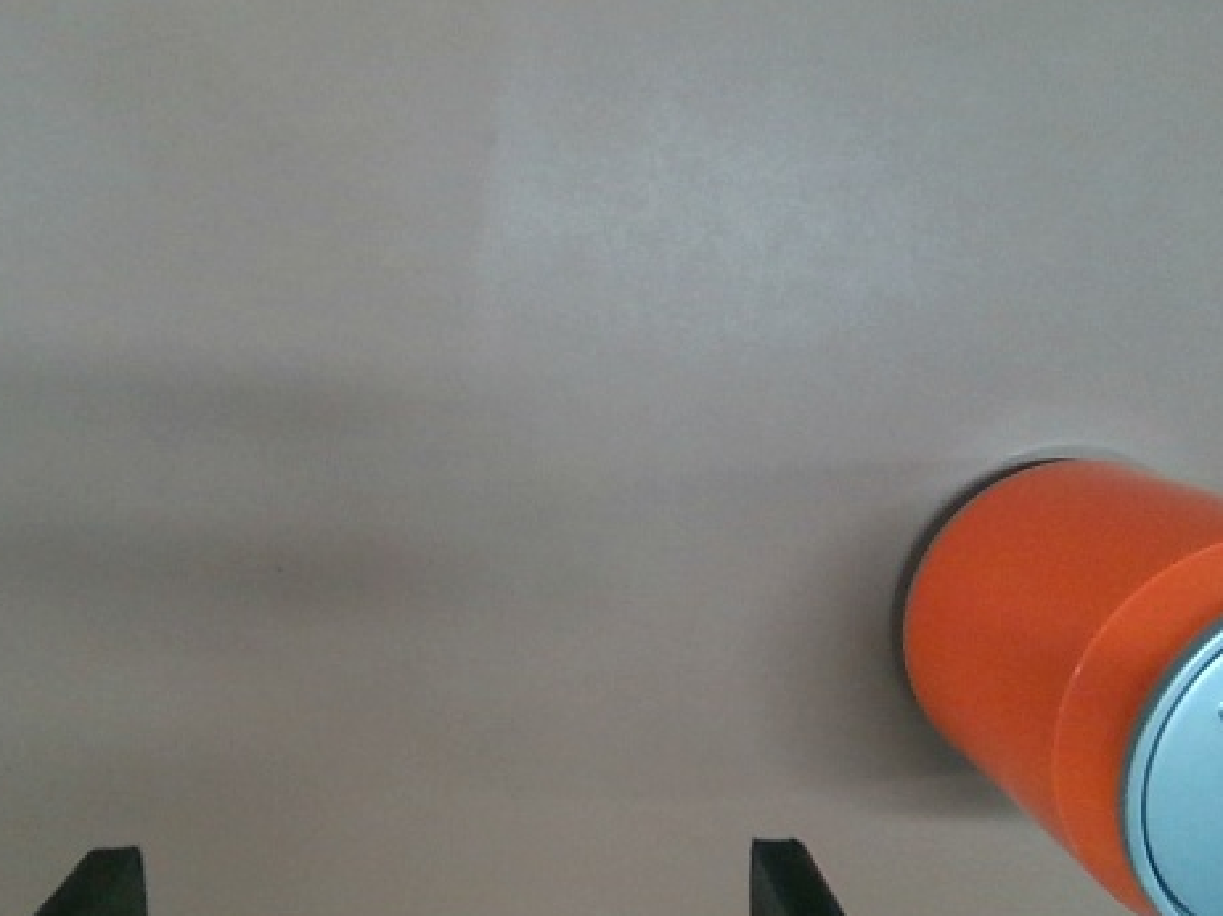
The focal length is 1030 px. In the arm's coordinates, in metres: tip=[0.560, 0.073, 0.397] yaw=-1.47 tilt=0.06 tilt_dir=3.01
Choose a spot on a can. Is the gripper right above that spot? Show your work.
Can: pixel (1131, 639)
Going straight down, the gripper lands at: (500, 467)
Gap right in the image ≈ 0.246 m
Gap up in the image ≈ -0.044 m
Image right, in the arm's axes = (cos(yaw), sin(yaw)) = (cos(-1.47), sin(-1.47)) = (0.101, -0.995)
Image up, in the arm's axes = (-sin(yaw), cos(yaw)) = (0.995, 0.101)
Move = gap right * image right + gap up * image up = 0.246 * (0.101, -0.995) + (-0.044) * (0.995, 0.101) = (-0.019, -0.249) m
New position = tip + move = (0.560, 0.073) + (-0.019, -0.249) = (0.541, -0.176) m
Distance to move = sqrt((-0.019)^2 + (-0.249)^2) = 0.250 m
Lined up (within 0.02 m)? 0.250 >= 0.02, so no
